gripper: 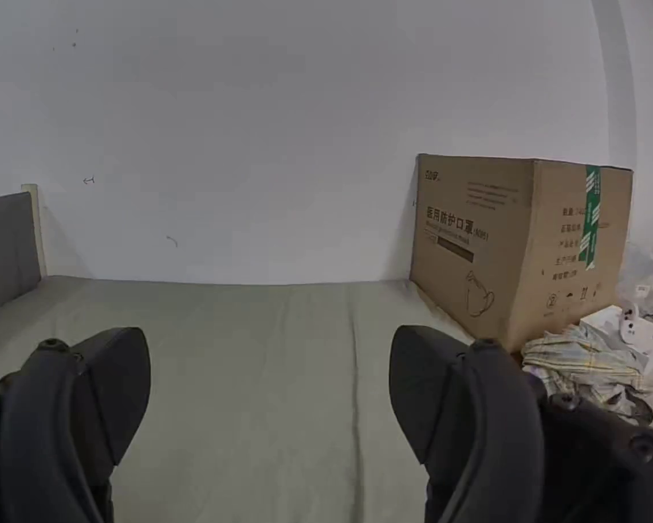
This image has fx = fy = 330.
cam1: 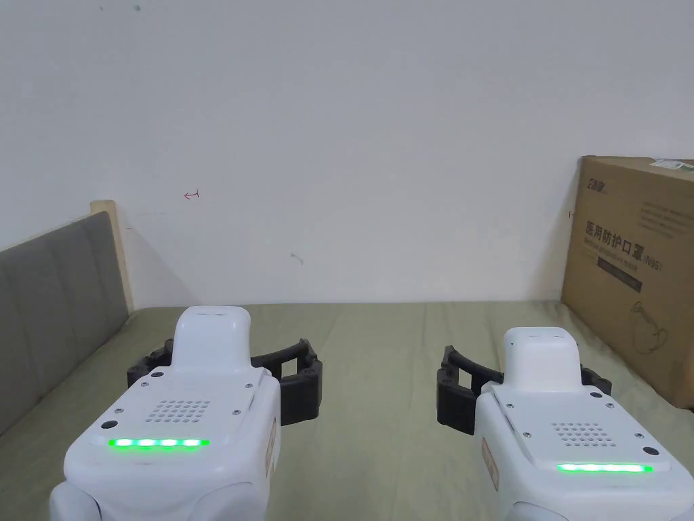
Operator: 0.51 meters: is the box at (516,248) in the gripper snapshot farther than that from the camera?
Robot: yes
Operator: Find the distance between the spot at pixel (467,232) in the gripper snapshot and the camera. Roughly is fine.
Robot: ~0.92 meters
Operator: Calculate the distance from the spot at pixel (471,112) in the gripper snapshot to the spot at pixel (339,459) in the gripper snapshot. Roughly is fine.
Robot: ~1.24 meters
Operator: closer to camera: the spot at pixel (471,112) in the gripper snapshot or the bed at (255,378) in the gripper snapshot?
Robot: the bed at (255,378) in the gripper snapshot
